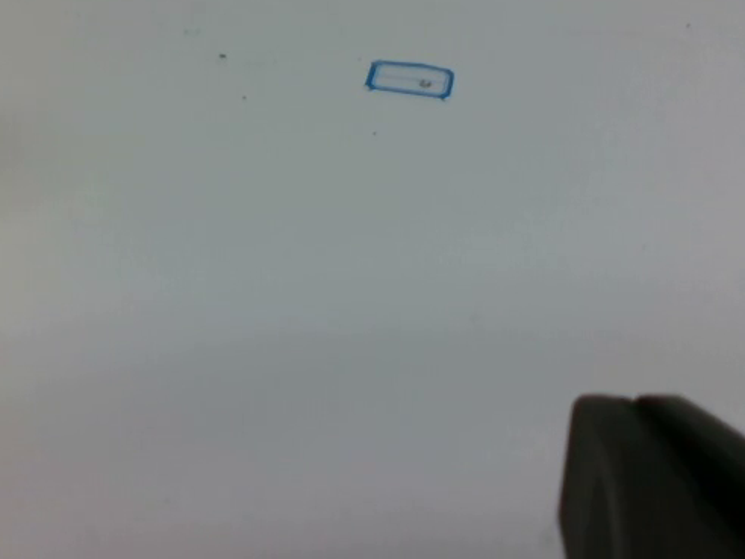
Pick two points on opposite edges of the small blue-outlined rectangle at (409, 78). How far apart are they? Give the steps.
True size ≈ 3.9 cm
Opposite edges: (369, 73), (451, 84)
Size in pixels = √((451 − 369)² + (84 − 73)²) = 83 px
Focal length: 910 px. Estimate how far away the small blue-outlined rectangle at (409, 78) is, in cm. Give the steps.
Depth = focal length × true size ÷ size in pixels = 910 × 3.9 ÷ 83 = 42.8 cm
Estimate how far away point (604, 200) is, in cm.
36.8
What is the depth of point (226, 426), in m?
0.285
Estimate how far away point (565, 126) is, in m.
0.406
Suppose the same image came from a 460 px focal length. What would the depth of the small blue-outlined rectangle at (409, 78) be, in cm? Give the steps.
Depth = focal length × true size ÷ size in pixels = 460 × 3.9 ÷ 83 = 21.6 cm
